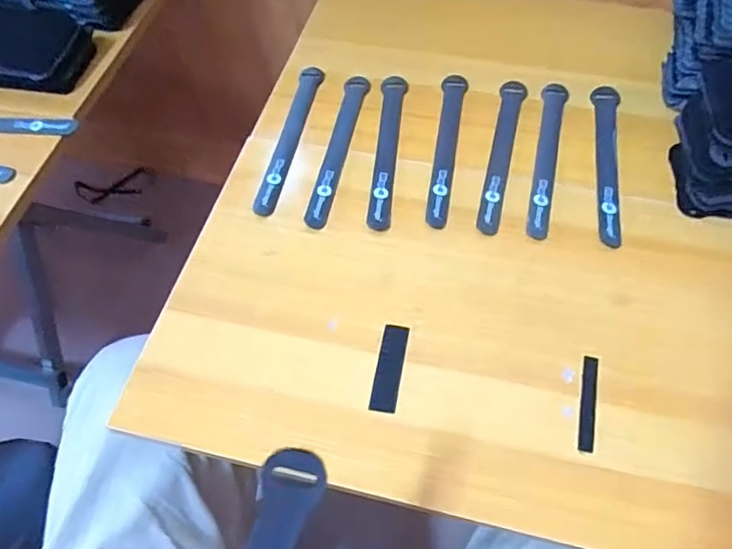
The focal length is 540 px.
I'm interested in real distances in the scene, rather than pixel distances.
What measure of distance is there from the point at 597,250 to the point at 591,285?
1.43 inches

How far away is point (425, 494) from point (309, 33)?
513mm

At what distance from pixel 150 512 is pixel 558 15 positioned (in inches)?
25.31

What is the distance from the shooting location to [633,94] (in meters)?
0.548

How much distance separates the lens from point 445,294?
44.0 cm

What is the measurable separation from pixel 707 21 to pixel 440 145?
0.822ft

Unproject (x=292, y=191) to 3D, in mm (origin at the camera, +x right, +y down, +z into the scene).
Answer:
(-68, -76, 498)

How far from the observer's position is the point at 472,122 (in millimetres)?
539

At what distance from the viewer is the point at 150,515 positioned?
40.2 centimetres

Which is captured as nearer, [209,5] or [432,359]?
[432,359]

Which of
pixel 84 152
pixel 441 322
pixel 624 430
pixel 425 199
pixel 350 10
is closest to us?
pixel 624 430

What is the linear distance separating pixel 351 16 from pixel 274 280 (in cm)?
37.5

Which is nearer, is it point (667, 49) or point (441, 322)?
point (441, 322)

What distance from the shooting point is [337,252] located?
1.496ft

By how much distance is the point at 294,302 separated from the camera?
0.421 m

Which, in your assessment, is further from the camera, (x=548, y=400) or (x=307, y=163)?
(x=307, y=163)

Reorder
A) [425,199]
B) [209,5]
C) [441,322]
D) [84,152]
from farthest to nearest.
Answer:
[84,152]
[209,5]
[425,199]
[441,322]

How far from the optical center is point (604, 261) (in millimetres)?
446

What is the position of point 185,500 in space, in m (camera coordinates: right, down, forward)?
(-0.139, 0.173, 0.415)

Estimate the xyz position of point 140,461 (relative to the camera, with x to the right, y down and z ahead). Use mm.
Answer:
(-172, 143, 413)

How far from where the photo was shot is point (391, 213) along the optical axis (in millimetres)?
480

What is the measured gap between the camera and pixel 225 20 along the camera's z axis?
0.780 metres

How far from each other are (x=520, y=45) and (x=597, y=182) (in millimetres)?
205
